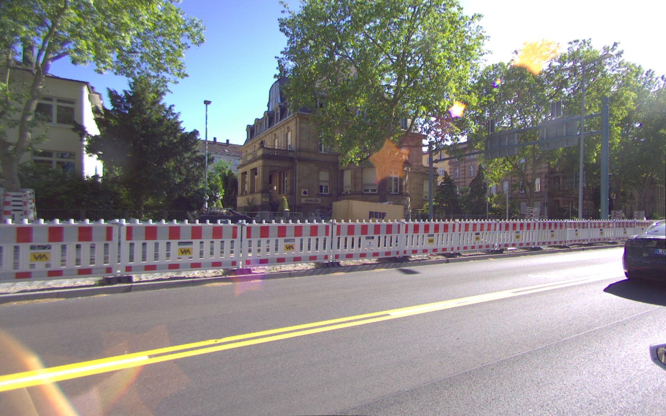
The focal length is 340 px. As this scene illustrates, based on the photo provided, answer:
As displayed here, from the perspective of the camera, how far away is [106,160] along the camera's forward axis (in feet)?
67.4

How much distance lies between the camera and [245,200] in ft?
108

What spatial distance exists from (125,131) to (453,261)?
19.4 metres

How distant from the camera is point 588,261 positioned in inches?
405

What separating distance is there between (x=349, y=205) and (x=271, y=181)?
71.9 ft

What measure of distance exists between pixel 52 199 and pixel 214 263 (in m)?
18.6

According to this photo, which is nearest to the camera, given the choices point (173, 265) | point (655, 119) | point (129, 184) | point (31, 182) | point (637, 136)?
point (173, 265)

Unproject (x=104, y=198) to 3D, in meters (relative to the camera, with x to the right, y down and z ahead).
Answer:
(-13.93, -0.69, 20.64)

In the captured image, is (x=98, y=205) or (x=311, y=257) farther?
(x=98, y=205)

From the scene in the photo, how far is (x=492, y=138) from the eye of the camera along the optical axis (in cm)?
2447

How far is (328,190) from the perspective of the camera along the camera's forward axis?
3484 cm

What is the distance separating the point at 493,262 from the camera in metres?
9.44

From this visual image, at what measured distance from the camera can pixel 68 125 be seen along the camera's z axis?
22.8m

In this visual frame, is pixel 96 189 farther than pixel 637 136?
No

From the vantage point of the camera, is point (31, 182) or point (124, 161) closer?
point (31, 182)

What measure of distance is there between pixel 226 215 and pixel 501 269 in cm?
1531

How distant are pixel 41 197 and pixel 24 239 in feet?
57.0

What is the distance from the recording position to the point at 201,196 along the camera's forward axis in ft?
73.9

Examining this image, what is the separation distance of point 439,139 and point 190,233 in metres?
21.6

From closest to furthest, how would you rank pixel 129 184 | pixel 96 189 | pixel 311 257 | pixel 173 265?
pixel 173 265 → pixel 311 257 → pixel 96 189 → pixel 129 184

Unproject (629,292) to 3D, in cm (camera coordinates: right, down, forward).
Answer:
(558, 149, 648)

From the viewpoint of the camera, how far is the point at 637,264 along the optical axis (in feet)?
22.5

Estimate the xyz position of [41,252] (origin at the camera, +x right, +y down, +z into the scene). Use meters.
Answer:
(-12.67, 1.73, 14.70)
